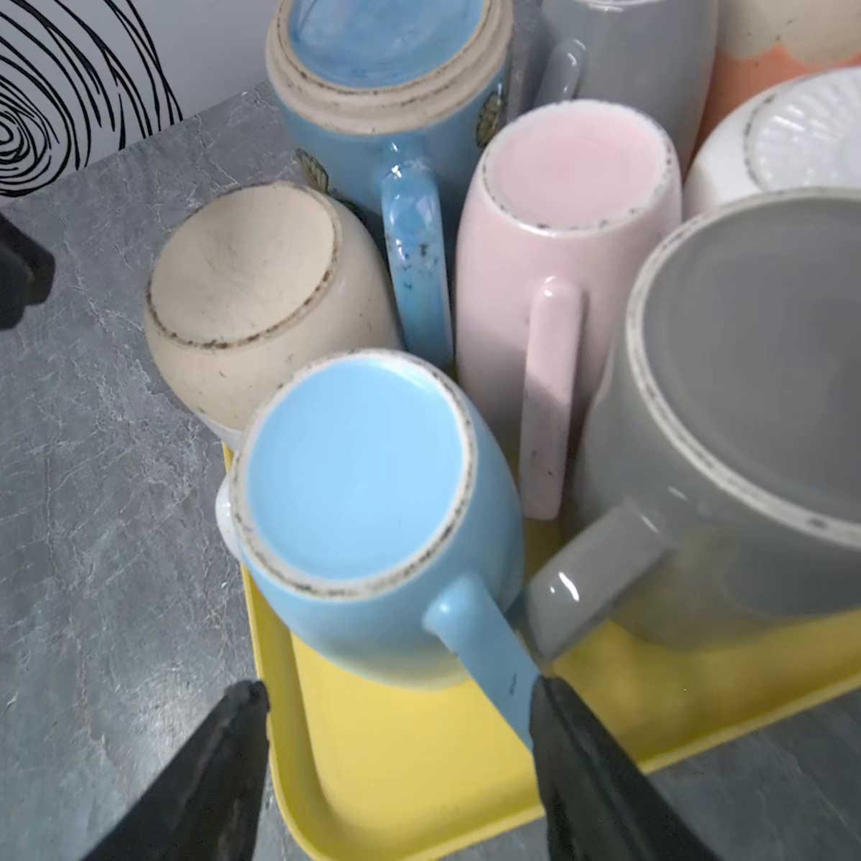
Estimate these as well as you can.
If a depth cutoff kept only the closer of the grey mug near column 631, row 52 and the blue mug near column 368, row 500, would the grey mug near column 631, row 52 be cut out? yes
In a top-bottom mirrored copy of this photo, which side shows the grey mug near column 631, row 52, left or right? right
Would a gripper starting at the left edge of the image have more or less risk of hitting the grey mug near column 631, row 52 than one at the right edge? less
